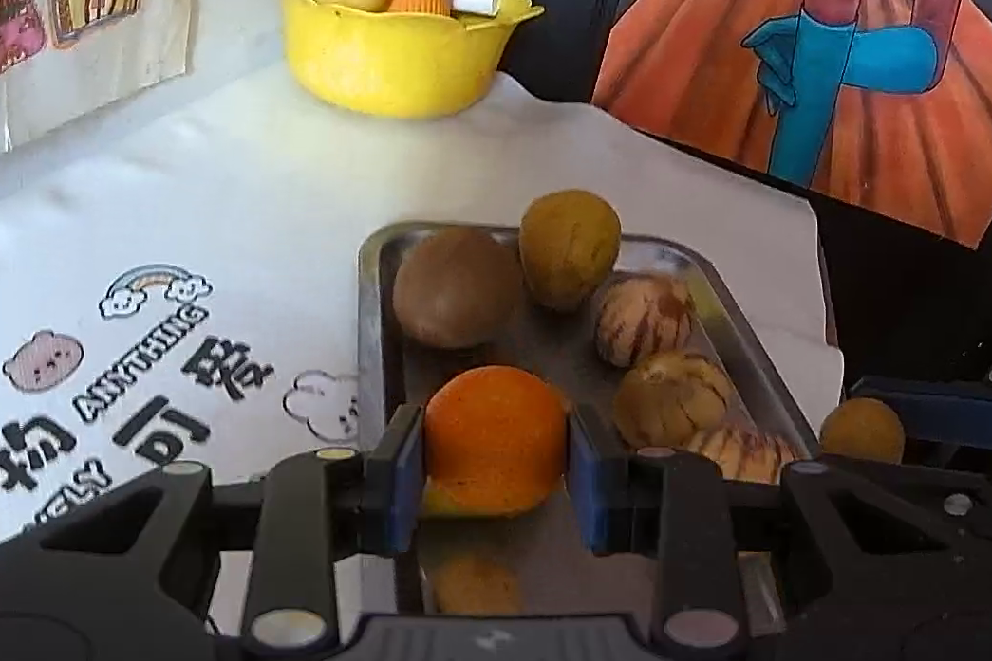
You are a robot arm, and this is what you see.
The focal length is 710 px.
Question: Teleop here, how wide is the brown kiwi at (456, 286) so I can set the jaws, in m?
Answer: 0.061 m

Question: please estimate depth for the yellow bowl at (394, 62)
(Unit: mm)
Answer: 471 mm

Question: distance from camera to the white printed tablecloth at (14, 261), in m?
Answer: 0.304 m

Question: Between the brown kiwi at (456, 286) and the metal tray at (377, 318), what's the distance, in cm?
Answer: 4.0 cm

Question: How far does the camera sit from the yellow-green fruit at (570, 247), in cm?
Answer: 35.0 cm

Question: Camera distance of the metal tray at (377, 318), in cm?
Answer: 32.0 cm

